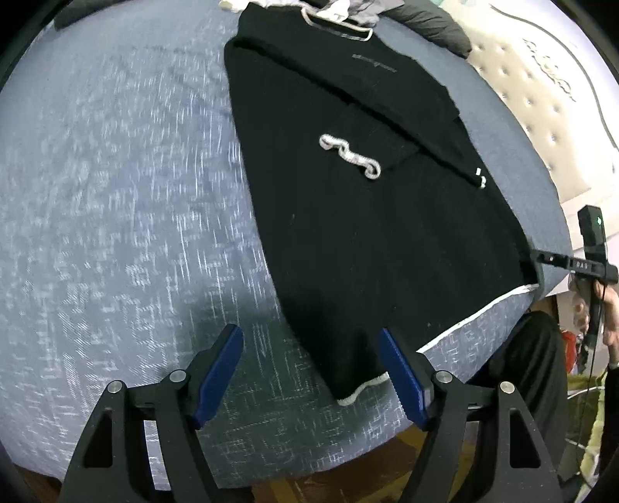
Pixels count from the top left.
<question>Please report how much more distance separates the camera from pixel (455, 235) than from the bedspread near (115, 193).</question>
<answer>Around 0.102 m</answer>
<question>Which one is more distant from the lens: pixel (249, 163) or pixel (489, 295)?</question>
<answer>Pixel (489, 295)</answer>
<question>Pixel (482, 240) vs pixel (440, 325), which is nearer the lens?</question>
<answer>Pixel (440, 325)</answer>
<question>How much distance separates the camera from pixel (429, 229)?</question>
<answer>Around 0.215 m</answer>
